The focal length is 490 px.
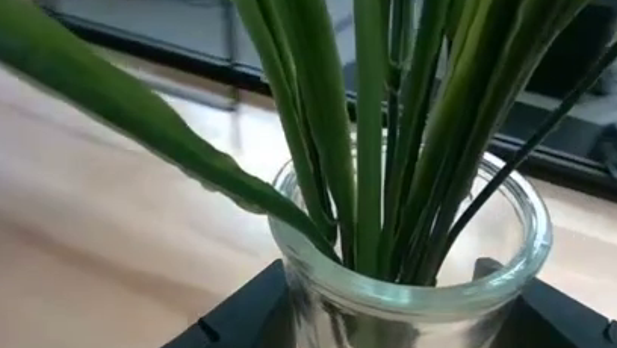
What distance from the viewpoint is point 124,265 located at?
0.968 ft

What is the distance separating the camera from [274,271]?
9.8cm

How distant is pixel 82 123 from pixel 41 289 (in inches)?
7.22

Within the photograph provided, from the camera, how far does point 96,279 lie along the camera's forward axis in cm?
28.6

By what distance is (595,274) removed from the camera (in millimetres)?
300

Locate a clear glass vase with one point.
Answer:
(401, 288)

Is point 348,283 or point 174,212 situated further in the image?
point 174,212

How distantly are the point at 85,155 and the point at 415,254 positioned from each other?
0.354 m

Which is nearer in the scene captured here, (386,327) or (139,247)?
(386,327)

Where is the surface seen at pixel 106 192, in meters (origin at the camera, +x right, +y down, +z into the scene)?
(-0.137, 0.014, 0.351)

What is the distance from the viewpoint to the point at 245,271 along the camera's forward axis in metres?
0.294

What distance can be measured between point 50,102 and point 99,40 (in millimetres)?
126

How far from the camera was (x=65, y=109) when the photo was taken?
442mm

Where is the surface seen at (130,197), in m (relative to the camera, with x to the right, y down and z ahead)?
(-0.120, 0.016, 0.347)

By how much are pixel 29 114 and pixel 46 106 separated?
16 millimetres

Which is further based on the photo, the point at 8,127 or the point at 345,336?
the point at 8,127

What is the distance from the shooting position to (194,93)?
47.6cm

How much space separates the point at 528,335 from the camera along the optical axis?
0.249ft
